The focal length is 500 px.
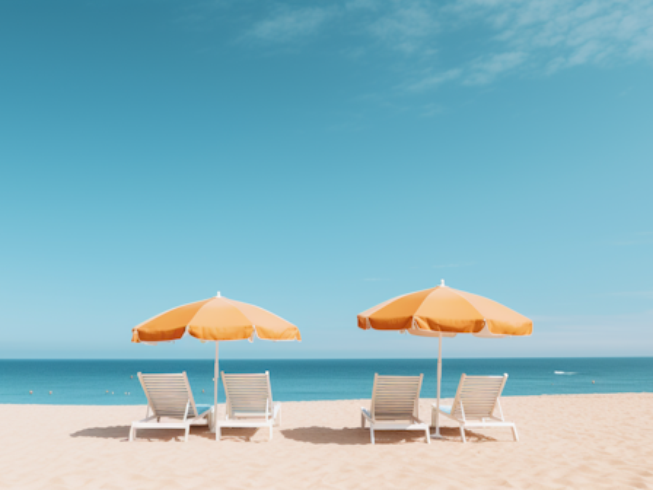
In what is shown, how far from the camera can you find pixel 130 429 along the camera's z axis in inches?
269

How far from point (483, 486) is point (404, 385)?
7.11 feet

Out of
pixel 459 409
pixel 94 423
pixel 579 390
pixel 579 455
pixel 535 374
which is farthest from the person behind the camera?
pixel 535 374

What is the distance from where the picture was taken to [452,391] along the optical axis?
36225mm

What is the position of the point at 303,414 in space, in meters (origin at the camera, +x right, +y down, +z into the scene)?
(-0.43, 3.23, 9.50)

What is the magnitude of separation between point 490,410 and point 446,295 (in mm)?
1647

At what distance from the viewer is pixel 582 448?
232 inches

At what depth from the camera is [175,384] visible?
21.3 ft

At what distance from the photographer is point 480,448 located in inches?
232

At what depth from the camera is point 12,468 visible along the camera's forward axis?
15.4 ft

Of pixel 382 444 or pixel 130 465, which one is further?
pixel 382 444

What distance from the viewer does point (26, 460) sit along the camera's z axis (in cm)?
510

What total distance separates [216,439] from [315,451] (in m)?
1.37

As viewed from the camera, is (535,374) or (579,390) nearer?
(579,390)

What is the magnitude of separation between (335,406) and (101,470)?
723 centimetres

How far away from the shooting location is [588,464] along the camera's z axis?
498 centimetres

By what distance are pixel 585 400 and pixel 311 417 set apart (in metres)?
7.08

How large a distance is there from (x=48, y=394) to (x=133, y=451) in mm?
37927

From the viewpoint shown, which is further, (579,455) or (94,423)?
(94,423)

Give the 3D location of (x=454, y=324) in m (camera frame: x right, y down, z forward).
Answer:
(1.46, 0.92, 5.81)

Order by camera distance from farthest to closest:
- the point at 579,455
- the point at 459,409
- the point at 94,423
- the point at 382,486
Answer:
1. the point at 94,423
2. the point at 459,409
3. the point at 579,455
4. the point at 382,486

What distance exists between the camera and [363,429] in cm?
745

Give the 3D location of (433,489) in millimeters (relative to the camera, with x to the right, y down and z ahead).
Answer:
(864, 1985, 4103)
